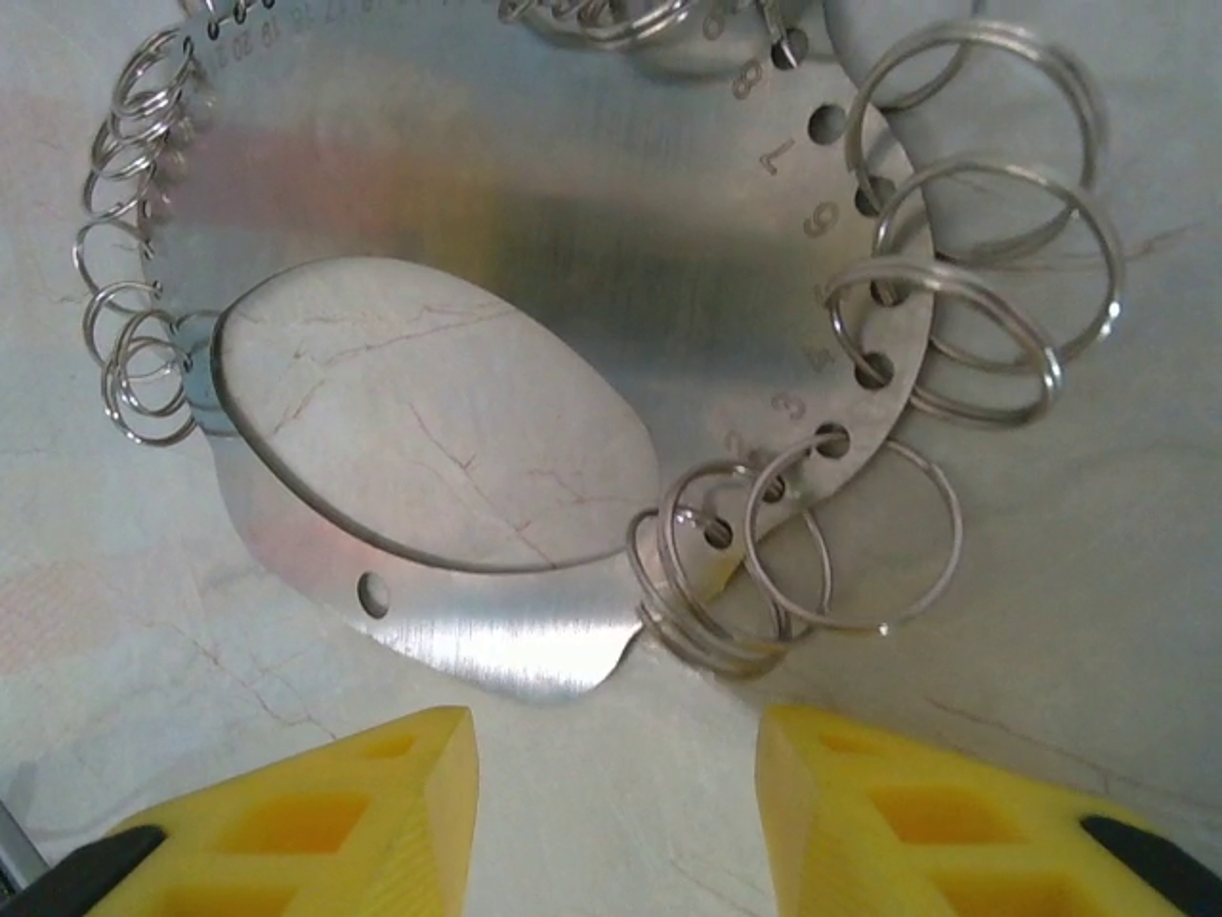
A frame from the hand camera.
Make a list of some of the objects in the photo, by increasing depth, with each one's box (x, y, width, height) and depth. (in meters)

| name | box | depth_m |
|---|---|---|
| silver metal ring | [844, 19, 263, 247] | 0.069 |
| silver metal ring | [825, 256, 237, 172] | 0.079 |
| metal ring sizer plate | [141, 0, 791, 697] | 0.094 |
| silver metal ring | [101, 113, 77, 36] | 0.168 |
| silver metal ring | [111, 27, 82, 93] | 0.173 |
| silver metal ring | [82, 145, 71, 77] | 0.180 |
| silver metal ring | [90, 120, 74, 61] | 0.182 |
| silver metal ring | [116, 336, 69, 82] | 0.187 |
| silver metal ring | [82, 281, 76, 86] | 0.192 |

